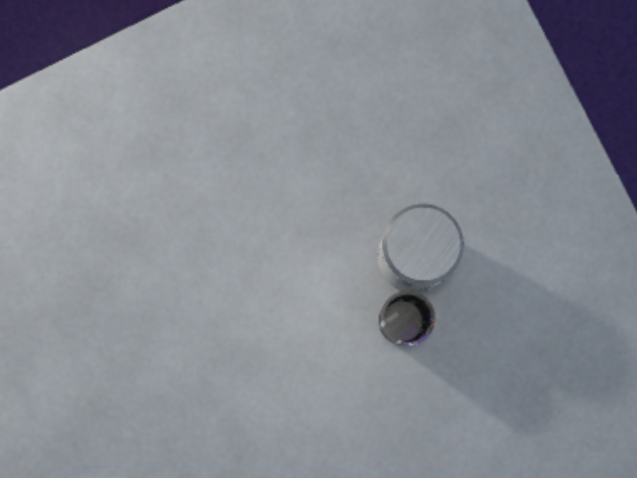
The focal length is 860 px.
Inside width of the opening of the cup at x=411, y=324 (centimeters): 4.5
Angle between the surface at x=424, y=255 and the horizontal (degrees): 0
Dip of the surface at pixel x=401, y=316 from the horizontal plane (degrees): 0
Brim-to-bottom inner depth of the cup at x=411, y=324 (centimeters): 7.8
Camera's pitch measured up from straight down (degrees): 8
